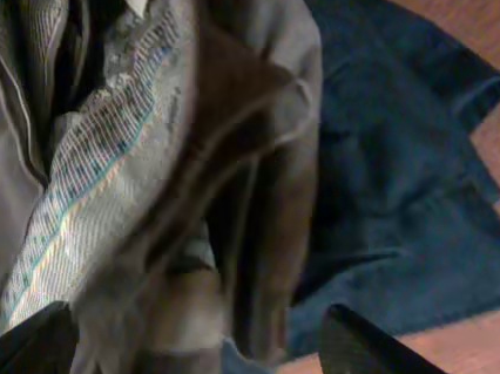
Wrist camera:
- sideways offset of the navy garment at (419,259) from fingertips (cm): 8.7 to the right
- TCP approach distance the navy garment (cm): 5.1
